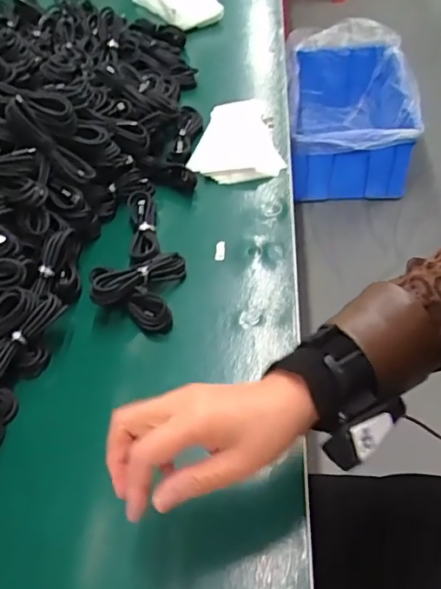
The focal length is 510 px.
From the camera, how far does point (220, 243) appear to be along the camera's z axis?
0.61m

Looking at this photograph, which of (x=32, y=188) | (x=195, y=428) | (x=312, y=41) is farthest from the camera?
(x=312, y=41)

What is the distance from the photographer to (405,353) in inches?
14.85

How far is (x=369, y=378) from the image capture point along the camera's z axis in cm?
36.5

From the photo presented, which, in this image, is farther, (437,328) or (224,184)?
(224,184)

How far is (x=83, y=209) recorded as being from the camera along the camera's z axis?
60.5 centimetres

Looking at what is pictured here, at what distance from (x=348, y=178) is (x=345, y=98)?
50.9 cm

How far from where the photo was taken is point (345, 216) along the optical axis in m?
1.70

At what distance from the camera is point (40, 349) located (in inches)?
20.80

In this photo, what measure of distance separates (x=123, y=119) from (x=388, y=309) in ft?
1.47

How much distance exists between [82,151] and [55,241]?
0.12 m

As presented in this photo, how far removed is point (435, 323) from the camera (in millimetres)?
372

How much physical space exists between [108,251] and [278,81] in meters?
0.42

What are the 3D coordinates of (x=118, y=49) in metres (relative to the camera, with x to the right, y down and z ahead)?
(-0.149, -0.357, 0.794)

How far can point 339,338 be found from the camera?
0.36 meters

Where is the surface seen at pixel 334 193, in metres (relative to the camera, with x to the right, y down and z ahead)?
(0.385, -0.335, 1.744)

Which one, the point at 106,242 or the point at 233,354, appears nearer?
the point at 233,354

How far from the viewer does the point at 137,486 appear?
0.31 metres

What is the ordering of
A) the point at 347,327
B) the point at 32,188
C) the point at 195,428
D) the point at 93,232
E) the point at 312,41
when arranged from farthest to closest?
the point at 312,41 > the point at 93,232 > the point at 32,188 > the point at 347,327 > the point at 195,428

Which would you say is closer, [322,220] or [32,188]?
[32,188]

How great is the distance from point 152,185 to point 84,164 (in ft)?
0.32

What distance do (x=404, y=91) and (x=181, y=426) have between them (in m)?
1.69

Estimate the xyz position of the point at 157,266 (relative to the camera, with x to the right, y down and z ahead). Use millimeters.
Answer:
(-69, -30, 574)
